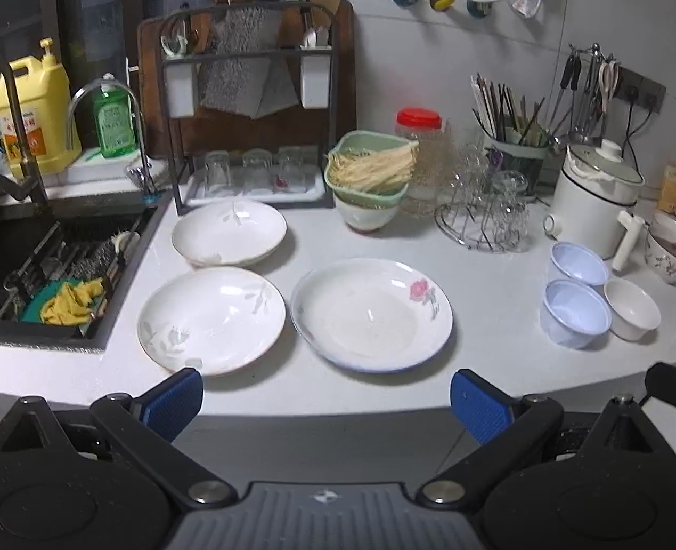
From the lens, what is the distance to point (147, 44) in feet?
2.00

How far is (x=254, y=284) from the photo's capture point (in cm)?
52.0

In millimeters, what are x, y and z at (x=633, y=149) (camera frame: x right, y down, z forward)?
(839, -358, 862)

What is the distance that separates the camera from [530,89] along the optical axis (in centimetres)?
76.9

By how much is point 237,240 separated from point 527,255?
510 millimetres

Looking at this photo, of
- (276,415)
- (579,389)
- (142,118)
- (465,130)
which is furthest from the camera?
(465,130)

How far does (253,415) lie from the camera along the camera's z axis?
0.40 metres

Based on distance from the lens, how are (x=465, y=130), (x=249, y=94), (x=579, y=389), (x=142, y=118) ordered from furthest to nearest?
(x=465, y=130), (x=142, y=118), (x=249, y=94), (x=579, y=389)

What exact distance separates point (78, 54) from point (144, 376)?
87.7 centimetres

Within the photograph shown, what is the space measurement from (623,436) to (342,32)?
2.513 ft

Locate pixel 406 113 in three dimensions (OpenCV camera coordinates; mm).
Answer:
(136, -320, 739)

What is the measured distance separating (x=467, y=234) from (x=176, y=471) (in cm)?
69.7

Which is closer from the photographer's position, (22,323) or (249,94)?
(22,323)

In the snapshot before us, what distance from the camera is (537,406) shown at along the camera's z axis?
0.09 meters

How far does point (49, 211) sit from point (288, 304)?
63.3cm

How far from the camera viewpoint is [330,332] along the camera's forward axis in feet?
1.62

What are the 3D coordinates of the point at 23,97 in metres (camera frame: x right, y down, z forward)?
(-0.710, -0.408, 0.625)

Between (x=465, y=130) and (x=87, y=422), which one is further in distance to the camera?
(x=465, y=130)

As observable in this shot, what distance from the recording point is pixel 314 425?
0.42m

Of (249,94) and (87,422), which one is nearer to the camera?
(87,422)

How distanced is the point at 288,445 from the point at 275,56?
0.56 metres

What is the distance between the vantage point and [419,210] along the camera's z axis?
0.73m

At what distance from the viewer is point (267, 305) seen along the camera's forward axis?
504 mm
